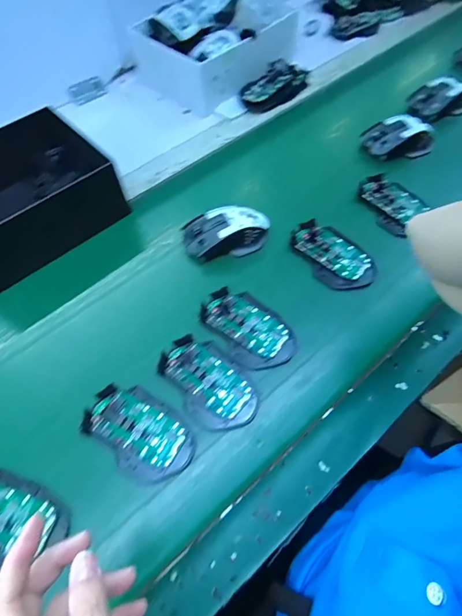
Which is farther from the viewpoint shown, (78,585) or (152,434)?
(152,434)

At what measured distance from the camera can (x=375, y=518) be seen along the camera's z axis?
271 millimetres

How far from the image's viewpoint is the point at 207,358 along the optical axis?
426 mm

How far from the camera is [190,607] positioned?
12.75 inches

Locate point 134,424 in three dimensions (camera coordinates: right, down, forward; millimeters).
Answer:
(-98, 118, 391)

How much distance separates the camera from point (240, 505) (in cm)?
36.4

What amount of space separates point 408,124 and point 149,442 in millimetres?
566

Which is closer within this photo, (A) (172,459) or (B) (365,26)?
(A) (172,459)

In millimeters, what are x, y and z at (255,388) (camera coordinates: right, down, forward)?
(27, 87, 418)

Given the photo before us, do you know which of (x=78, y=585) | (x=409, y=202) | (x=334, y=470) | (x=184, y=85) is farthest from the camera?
(x=184, y=85)

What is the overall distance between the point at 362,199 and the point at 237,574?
1.546 ft

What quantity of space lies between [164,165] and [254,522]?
506 mm

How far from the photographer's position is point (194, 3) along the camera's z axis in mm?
732

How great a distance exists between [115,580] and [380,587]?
0.526ft

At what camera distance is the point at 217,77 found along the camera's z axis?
649 millimetres

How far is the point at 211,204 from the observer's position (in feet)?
2.447

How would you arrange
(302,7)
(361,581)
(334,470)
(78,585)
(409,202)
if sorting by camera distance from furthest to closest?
(302,7) > (409,202) > (334,470) > (361,581) > (78,585)

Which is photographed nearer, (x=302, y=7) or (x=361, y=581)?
(x=361, y=581)

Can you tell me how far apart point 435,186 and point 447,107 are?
0.123 meters

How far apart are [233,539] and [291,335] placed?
0.693ft

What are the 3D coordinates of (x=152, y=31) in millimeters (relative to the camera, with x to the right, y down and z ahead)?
(-135, -478, 669)

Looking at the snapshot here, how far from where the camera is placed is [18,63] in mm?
732

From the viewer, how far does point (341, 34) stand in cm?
80.8
